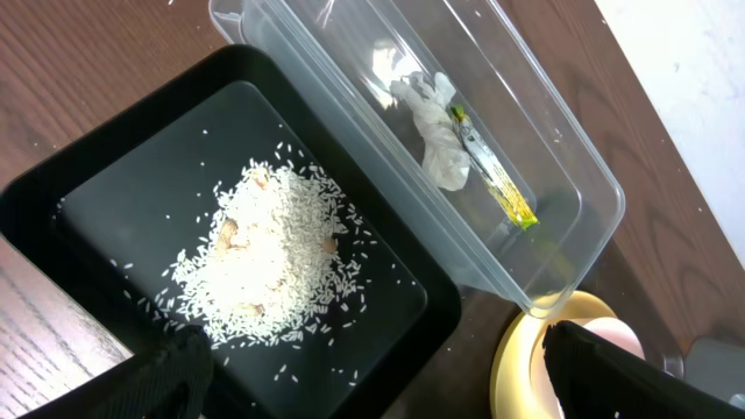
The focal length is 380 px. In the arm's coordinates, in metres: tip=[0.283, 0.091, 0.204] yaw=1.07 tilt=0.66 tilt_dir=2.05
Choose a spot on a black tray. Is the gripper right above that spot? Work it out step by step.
Black tray: at (128, 176)
Where the gripper would land: (264, 274)
Offset right in the picture ≈ -0.093 m
Offset up in the picture ≈ 0.069 m
Picture right, in the arm's axes = (cos(yaw), sin(yaw)) = (cos(1.07), sin(1.07)) = (0.480, 0.877)
Picture up, in the arm's axes = (-sin(yaw), cos(yaw)) = (-0.877, 0.480)
Move = offset right * picture right + offset up * picture up = -0.093 * (0.480, 0.877) + 0.069 * (-0.877, 0.480) = (-0.105, -0.048) m
Goal = tip + move = (0.283, 0.091) + (-0.105, -0.048) = (0.178, 0.043) m
Length of the move = sqrt((-0.105)^2 + (-0.048)^2) = 0.115 m
Lined up (within 0.02 m)? 0.115 >= 0.02, so no
